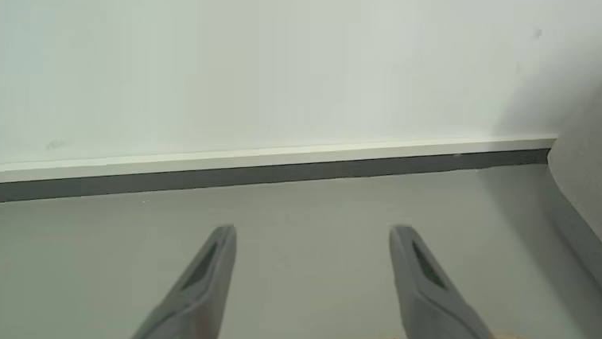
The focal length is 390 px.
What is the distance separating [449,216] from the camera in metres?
0.62

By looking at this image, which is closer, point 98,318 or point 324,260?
point 98,318

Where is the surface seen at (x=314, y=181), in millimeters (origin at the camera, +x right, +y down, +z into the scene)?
(25, 22, 668)

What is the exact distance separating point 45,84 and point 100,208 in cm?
19.7

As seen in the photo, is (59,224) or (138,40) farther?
(59,224)

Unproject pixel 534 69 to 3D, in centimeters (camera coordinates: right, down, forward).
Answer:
(35.4, -15.1, 59.2)

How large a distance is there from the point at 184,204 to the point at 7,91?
0.878 ft

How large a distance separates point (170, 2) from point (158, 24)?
0.03 meters

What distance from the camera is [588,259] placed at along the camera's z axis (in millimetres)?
489

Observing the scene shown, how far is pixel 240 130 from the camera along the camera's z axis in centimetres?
59.0

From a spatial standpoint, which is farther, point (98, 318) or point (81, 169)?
point (81, 169)

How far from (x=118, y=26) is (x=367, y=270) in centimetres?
44.0

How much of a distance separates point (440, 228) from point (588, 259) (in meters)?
0.20

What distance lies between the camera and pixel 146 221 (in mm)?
592

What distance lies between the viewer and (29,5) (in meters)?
0.44

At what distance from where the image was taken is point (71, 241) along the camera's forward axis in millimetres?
558

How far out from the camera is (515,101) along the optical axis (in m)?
0.63

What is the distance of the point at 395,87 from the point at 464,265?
0.28m

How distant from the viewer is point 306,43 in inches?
20.43

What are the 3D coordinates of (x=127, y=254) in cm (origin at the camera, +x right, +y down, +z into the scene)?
(-24.7, 12.1, 54.5)

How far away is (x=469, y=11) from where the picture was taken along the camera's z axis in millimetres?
521
